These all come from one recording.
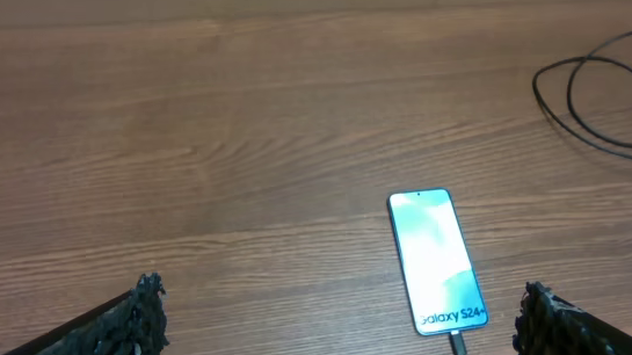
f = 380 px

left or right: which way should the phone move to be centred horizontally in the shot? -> left
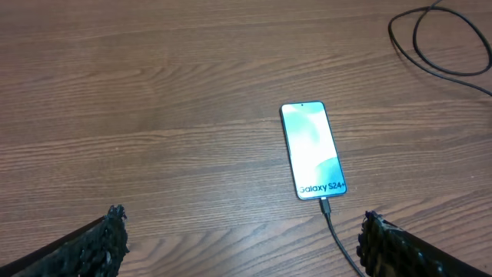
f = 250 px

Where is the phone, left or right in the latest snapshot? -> right
